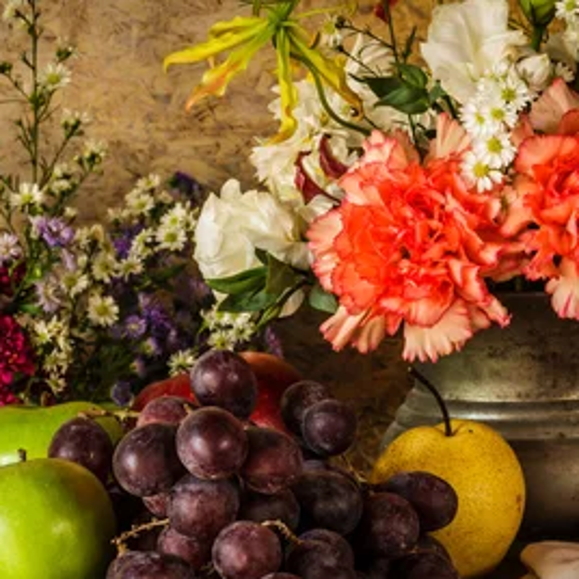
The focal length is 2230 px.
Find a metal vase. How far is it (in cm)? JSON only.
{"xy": [558, 409], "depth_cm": 117.3}
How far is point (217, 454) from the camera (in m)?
0.99
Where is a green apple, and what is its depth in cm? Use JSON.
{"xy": [31, 541], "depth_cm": 102.8}
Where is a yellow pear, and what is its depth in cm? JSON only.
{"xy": [472, 487], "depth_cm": 110.8}
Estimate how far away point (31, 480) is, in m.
1.04
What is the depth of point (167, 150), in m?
1.46
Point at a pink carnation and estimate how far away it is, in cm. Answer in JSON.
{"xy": [413, 249], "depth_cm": 107.6}
